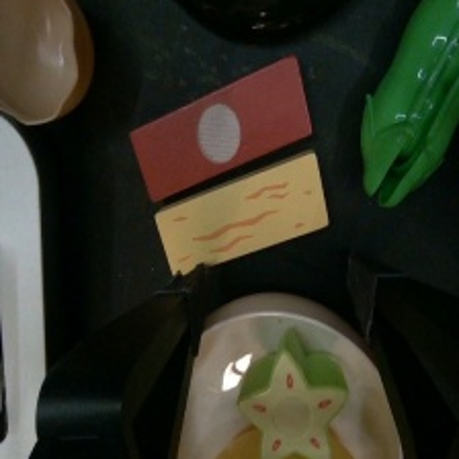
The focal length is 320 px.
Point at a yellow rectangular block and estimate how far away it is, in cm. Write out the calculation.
Location: (283, 201)
Edges: (162, 241), (319, 189)
Size in pixels = √((319 - 162)² + (241 - 189)²) = 165 px
Real size ≈ 7.6 cm
Depth = focal length · real size / size in pixels = 320 · 7.6 / 165 = 14.7 cm
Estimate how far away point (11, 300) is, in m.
0.140
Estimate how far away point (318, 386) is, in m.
0.135
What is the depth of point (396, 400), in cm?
10.9
